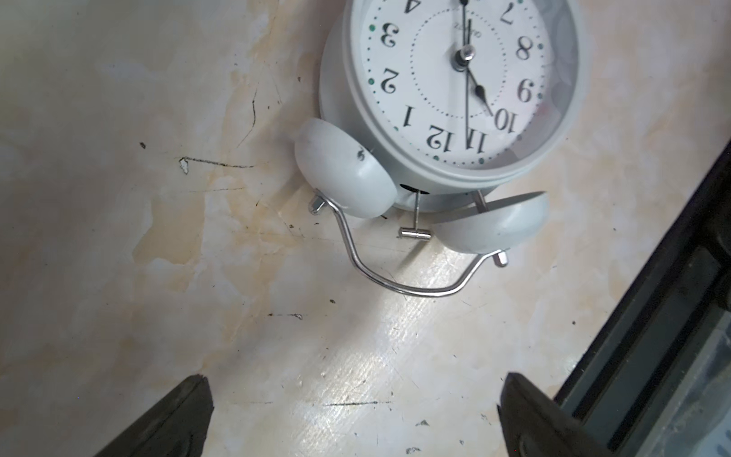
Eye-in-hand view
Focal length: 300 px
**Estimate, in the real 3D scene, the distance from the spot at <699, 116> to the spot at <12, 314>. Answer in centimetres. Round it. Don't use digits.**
Forty-one centimetres

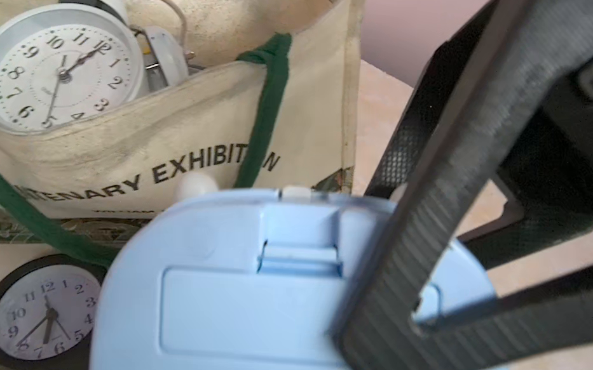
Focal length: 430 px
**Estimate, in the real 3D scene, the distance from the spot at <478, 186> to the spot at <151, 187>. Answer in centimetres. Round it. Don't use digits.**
Twenty-one centimetres

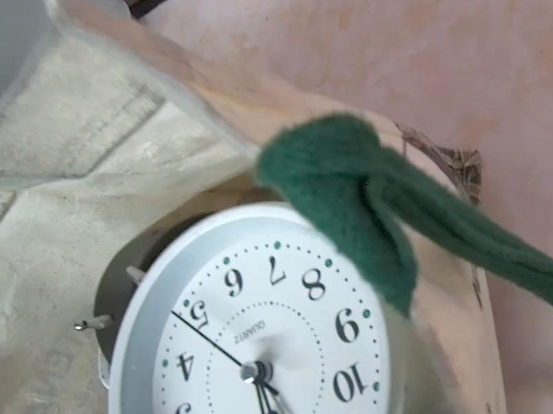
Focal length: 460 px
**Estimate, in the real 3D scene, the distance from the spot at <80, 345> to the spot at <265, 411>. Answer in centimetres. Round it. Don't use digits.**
Fourteen centimetres

